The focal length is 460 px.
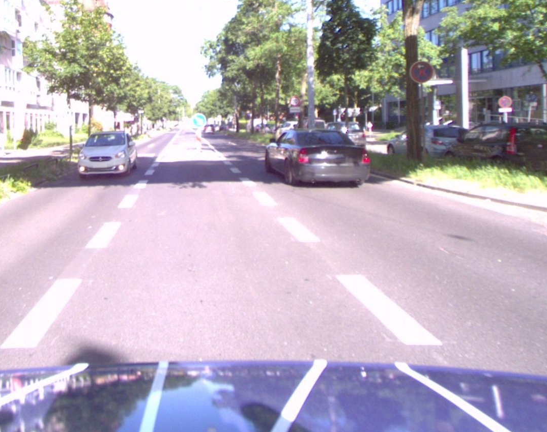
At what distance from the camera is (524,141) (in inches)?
536

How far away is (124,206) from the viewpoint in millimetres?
9632

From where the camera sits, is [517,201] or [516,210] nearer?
[516,210]

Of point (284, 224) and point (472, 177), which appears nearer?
point (284, 224)

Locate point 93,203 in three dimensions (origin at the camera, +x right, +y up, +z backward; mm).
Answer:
(-4123, 214, -10091)

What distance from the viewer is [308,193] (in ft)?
38.6

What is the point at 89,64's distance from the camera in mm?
18187

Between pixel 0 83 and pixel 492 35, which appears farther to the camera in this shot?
pixel 0 83

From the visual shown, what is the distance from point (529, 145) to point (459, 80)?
34.9 m

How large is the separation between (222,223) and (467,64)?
4263 cm

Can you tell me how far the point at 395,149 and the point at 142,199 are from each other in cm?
1275

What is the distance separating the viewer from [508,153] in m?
13.7

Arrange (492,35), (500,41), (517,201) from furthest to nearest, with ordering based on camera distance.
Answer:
1. (500,41)
2. (492,35)
3. (517,201)

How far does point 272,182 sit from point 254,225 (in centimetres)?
558

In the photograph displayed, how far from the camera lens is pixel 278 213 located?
9170mm

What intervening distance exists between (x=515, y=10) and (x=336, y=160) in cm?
2077

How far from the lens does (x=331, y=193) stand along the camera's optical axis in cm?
1186

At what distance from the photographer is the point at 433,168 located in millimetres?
13440

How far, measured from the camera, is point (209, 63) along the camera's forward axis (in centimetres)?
5496

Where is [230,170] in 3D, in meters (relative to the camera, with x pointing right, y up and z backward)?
(-1.62, 1.58, -16.41)

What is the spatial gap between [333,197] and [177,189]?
3.90 meters

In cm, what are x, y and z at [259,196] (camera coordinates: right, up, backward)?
(-43, 46, -1106)

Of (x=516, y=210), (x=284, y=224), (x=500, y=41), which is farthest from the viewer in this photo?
(x=500, y=41)
